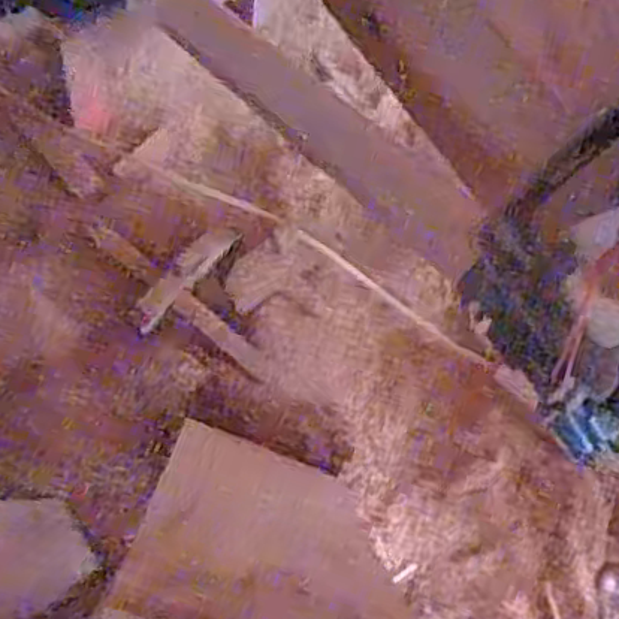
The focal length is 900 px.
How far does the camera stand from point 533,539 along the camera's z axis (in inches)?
43.01

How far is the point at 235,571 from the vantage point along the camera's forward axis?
3.245ft

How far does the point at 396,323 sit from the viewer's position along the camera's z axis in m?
1.128

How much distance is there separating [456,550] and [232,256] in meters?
0.449

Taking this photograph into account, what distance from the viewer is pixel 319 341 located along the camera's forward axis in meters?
1.116

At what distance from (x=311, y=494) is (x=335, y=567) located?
8.7 centimetres

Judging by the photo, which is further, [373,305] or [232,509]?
[373,305]

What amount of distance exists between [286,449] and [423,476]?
0.173 meters

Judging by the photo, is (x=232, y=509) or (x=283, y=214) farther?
(x=283, y=214)

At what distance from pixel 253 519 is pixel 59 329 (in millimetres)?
315

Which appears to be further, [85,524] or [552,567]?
[552,567]

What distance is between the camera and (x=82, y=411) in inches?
40.44

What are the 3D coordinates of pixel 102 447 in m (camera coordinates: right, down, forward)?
(-0.230, 0.154, 1.009)

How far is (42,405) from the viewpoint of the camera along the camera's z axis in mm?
1019

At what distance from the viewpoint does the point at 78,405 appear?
1028mm

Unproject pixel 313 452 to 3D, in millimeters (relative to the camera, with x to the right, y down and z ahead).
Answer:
(5, 170, 1070)

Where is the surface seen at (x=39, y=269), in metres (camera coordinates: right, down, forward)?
(-0.318, -0.047, 1.074)

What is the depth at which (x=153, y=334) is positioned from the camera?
3.541 feet

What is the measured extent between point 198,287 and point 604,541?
59.4 centimetres

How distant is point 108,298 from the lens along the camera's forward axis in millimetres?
1085

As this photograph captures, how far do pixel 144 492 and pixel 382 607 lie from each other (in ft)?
0.979
